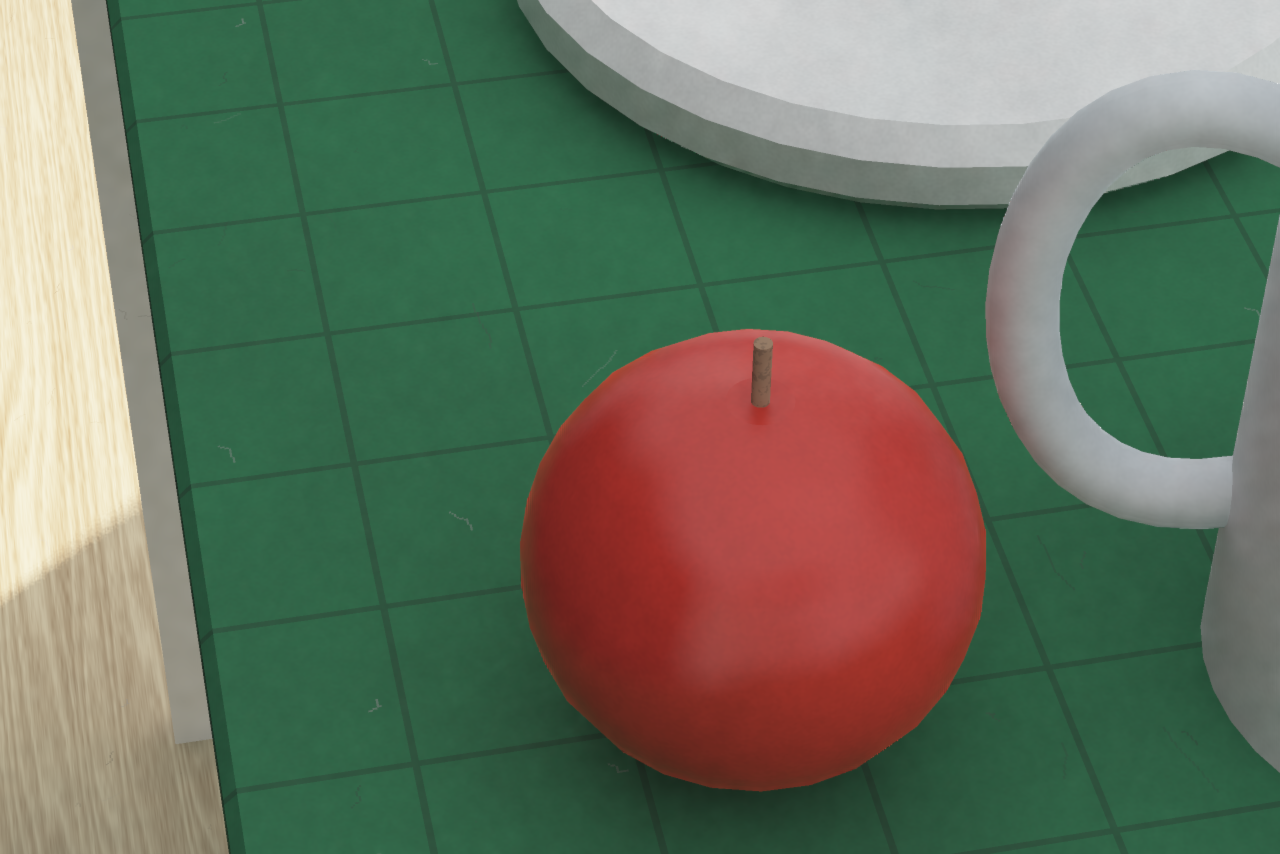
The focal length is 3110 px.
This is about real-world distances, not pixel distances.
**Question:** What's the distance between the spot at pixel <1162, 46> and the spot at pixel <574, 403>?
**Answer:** 12 centimetres

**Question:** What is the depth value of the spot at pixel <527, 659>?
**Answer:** 45 centimetres

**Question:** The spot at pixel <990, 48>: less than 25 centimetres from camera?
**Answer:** No

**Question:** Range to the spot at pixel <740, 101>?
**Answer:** 52 centimetres

